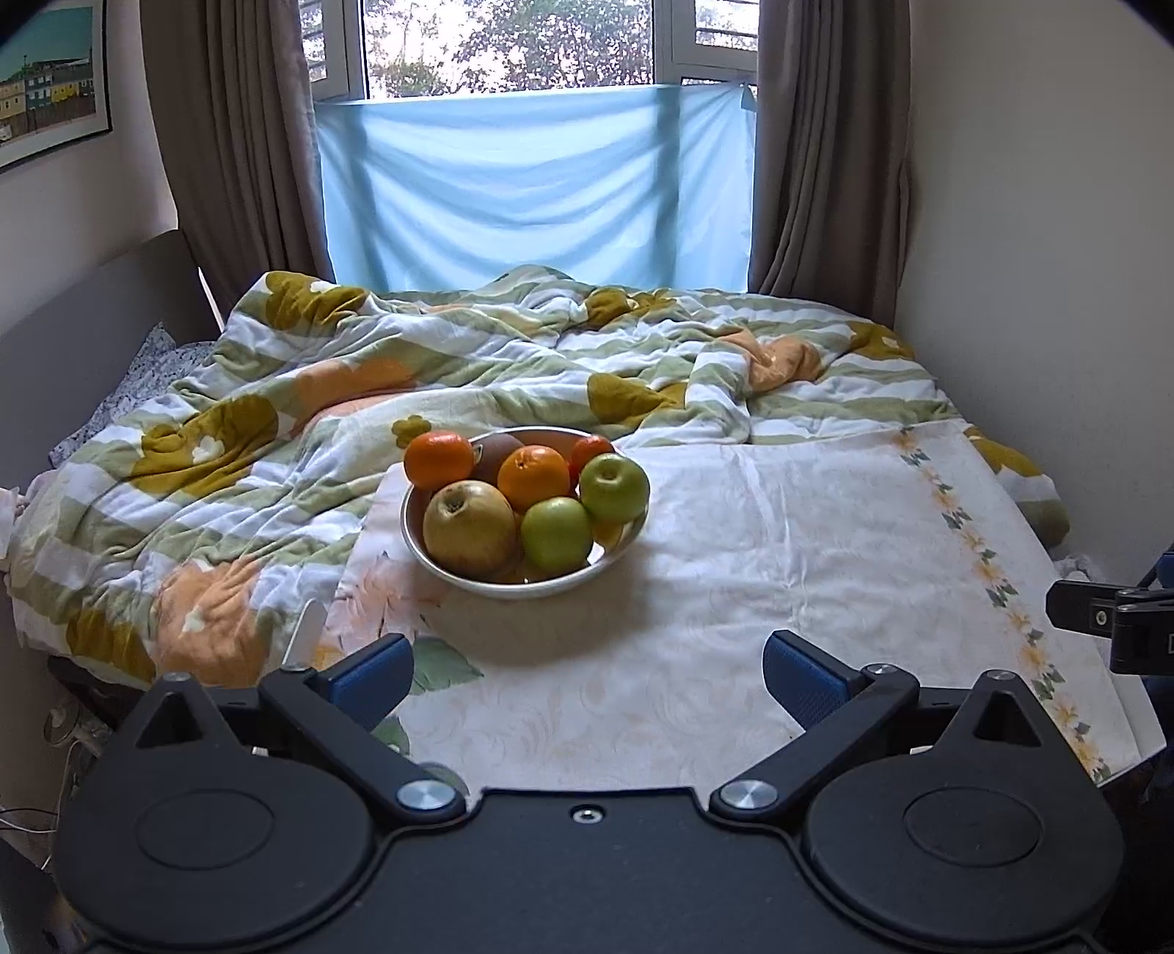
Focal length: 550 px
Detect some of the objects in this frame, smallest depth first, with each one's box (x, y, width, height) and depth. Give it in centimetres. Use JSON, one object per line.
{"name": "green apple", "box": [423, 480, 94, 98], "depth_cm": 36.3}
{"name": "green apple", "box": [520, 497, 74, 77], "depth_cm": 37.3}
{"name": "green apple", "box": [579, 454, 71, 70], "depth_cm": 37.5}
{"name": "orange fruit", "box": [497, 445, 74, 68], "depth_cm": 39.9}
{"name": "orange fruit", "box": [404, 432, 71, 60], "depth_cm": 40.4}
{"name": "orange fruit", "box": [569, 435, 46, 51], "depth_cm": 43.9}
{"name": "patterned pillow", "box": [48, 324, 167, 143], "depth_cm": 99.1}
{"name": "brown curtain", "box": [749, 0, 161, 326], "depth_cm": 122.0}
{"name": "light blue cloth", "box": [316, 84, 439, 207], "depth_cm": 135.8}

